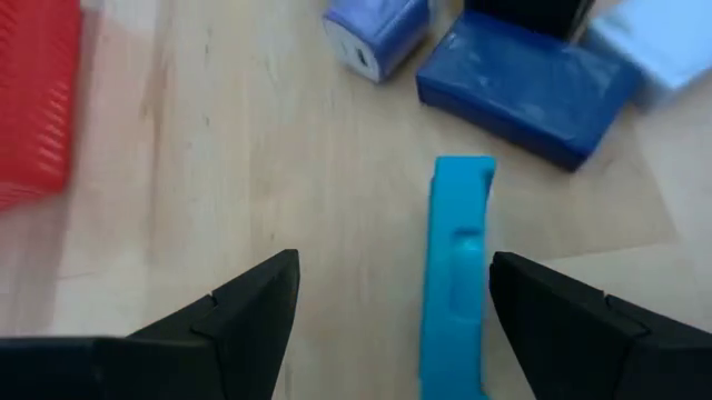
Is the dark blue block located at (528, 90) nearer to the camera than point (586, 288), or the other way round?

Point (586, 288)

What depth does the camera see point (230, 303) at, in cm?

Approx. 7.0cm

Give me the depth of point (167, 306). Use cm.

Approx. 13.9cm

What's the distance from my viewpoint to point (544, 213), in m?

Approx. 0.117m

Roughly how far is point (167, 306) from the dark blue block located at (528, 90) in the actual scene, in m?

Approx. 0.150m

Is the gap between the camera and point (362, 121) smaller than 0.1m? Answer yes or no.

No

